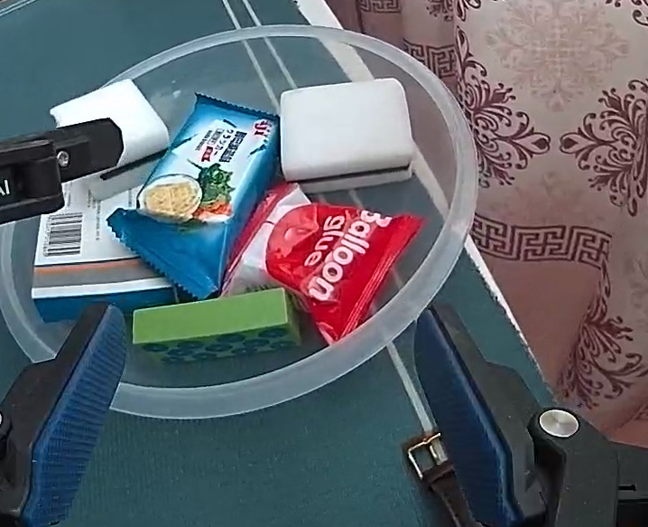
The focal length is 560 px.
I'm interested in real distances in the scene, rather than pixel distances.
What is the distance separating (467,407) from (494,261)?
432mm

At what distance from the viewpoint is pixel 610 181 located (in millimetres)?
392

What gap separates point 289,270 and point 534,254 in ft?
1.115

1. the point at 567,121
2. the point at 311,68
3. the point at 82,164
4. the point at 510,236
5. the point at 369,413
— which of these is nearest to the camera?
the point at 82,164

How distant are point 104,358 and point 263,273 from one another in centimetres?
10.8

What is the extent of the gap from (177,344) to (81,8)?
1.327 ft

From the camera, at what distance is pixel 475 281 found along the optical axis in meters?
0.227

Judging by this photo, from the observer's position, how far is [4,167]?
0.437 feet

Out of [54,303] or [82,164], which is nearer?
[82,164]

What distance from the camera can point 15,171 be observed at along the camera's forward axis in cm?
13.6

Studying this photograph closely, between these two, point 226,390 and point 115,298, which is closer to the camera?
point 226,390

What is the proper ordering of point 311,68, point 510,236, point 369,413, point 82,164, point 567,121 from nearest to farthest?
point 82,164, point 369,413, point 311,68, point 567,121, point 510,236

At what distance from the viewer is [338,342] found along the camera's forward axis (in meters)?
0.180

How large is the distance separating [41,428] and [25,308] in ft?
0.522

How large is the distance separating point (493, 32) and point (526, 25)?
2.4 cm

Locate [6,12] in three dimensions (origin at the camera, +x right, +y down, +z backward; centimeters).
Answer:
(-34.6, -26.4, -48.8)

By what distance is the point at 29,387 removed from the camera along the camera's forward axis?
0.280ft

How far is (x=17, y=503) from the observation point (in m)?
0.064

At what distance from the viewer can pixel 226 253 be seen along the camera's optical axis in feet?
0.711

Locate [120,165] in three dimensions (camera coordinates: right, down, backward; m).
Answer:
(-0.092, -0.043, -0.238)

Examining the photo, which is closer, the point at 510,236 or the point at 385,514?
the point at 385,514

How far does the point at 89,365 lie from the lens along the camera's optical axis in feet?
0.320

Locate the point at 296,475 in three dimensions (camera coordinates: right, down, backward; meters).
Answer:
(-0.008, 0.078, -0.194)
